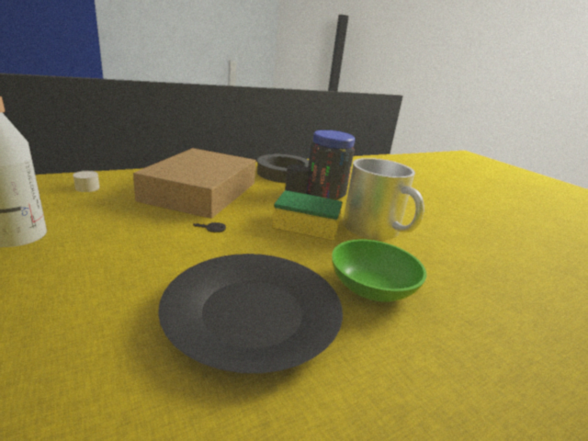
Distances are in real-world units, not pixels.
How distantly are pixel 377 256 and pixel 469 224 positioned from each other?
0.790ft

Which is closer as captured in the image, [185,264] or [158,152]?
[185,264]

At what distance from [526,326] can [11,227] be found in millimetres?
532

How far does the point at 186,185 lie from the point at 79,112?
1.706 ft

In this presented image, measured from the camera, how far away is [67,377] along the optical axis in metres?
0.249

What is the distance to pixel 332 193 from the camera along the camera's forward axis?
59.0cm

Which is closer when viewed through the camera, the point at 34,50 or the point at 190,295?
the point at 190,295

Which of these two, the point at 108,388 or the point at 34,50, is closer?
the point at 108,388

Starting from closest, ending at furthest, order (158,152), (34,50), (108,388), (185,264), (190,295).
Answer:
(108,388), (190,295), (185,264), (158,152), (34,50)

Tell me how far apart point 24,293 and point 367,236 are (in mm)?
382

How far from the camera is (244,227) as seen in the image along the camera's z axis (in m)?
0.480

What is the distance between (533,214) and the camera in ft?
2.114

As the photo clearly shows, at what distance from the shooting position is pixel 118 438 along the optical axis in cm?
21.6

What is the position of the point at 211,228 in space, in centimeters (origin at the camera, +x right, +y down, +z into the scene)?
(-10.5, 1.0, 46.2)

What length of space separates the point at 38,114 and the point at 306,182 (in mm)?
630

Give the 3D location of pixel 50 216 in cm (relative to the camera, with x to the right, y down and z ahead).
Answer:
(-30.5, -0.5, 45.1)

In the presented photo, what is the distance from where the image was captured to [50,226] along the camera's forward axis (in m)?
0.429

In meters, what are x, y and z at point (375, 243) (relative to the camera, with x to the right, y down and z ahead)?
(0.094, 0.026, 0.416)

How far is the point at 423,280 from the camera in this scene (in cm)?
35.2

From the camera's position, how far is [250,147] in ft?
3.503

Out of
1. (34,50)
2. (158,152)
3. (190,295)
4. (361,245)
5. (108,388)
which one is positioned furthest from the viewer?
(34,50)

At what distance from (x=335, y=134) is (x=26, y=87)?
66.3 cm

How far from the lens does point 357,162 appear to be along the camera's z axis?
507 millimetres
